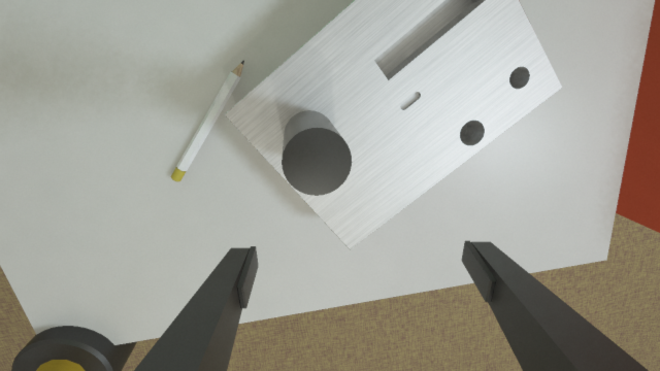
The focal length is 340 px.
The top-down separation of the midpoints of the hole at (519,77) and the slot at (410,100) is 0.081 meters.
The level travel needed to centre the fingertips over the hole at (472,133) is 0.112 meters.
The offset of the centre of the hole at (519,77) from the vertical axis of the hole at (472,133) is 0.049 meters.
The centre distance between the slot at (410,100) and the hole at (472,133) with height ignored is 0.055 meters.
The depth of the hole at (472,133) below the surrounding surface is 0.026 meters.
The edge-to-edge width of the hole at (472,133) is 0.019 meters.
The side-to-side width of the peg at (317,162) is 0.036 meters.
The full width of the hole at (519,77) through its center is 0.015 meters.
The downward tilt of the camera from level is 70°.
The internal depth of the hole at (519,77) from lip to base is 0.019 meters.
